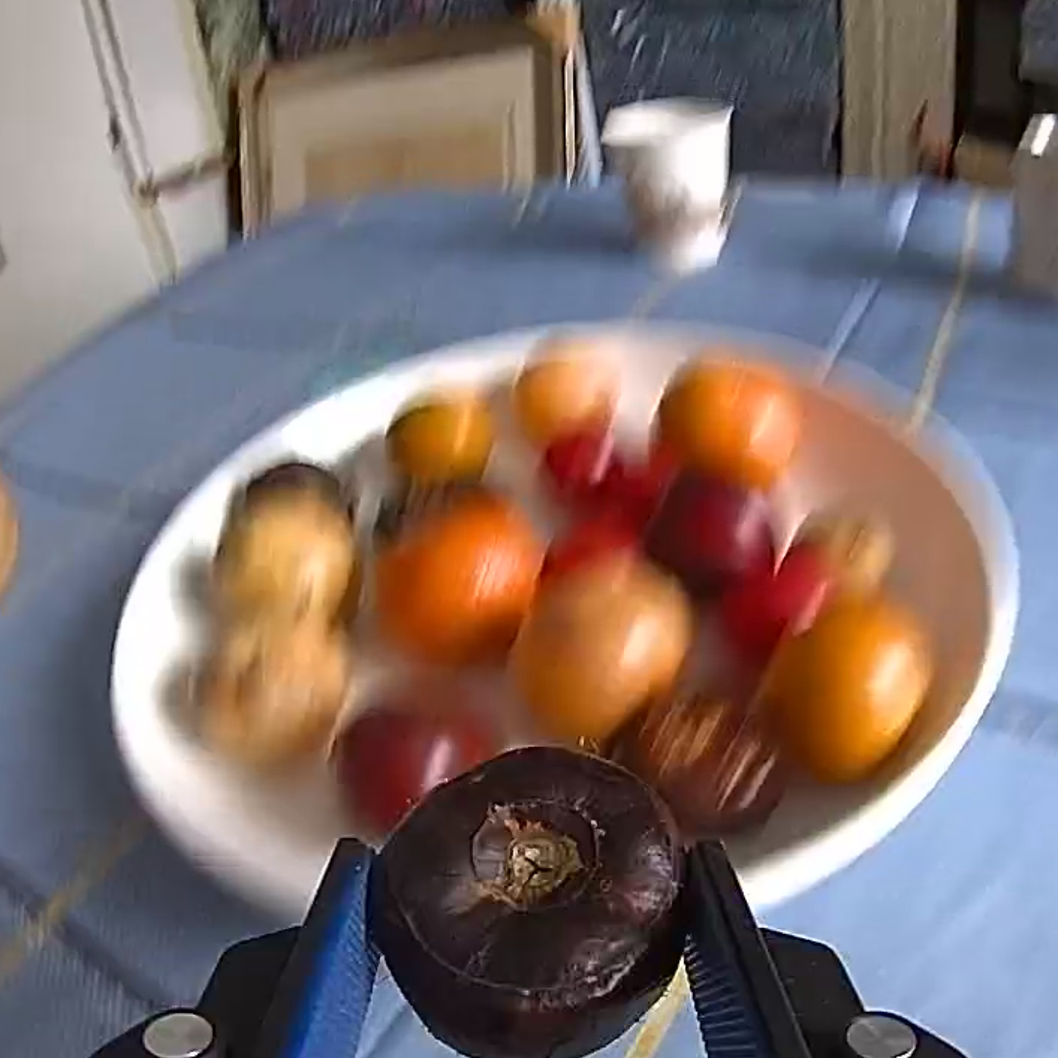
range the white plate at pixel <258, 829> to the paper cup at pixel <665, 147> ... 423 millimeters
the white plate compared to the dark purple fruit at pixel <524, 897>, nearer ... the dark purple fruit
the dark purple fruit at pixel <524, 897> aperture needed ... 41 millimeters
